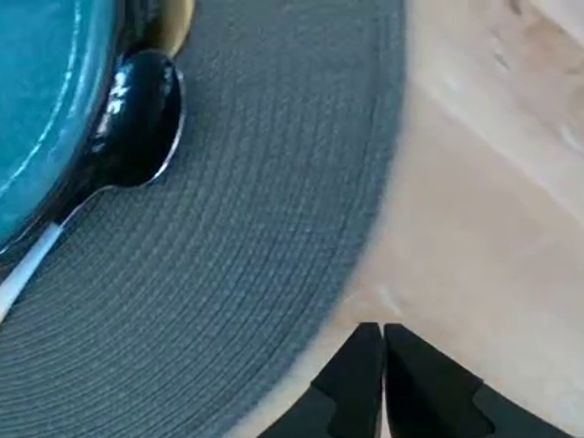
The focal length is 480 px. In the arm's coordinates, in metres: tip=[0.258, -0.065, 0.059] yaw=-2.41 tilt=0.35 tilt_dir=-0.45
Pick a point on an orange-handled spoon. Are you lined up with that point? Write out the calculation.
Orange-handled spoon: pixel (49, 240)
Going straight down, the gripper lands at: (391, 307)
Offset right in the picture ≈ -0.135 m
Offset up in the picture ≈ 0.025 m
Picture right, in the arm's axes = (cos(yaw), sin(yaw)) = (cos(-2.41), sin(-2.41)) = (-0.744, -0.668)
Picture up, in the arm's axes = (-sin(yaw), cos(yaw)) = (0.668, -0.744)
Move = offset right * picture right + offset up * picture up = -0.135 * (-0.744, -0.668) + 0.025 * (0.668, -0.744) = (0.117, 0.072) m
Target = tip + move = (0.258, -0.065) + (0.117, 0.072) = (0.375, 0.007) m
Distance to move = sqrt(0.117^2 + 0.072^2) = 0.137 m
Lined up (within 0.02 m)? 0.137 >= 0.02, so no
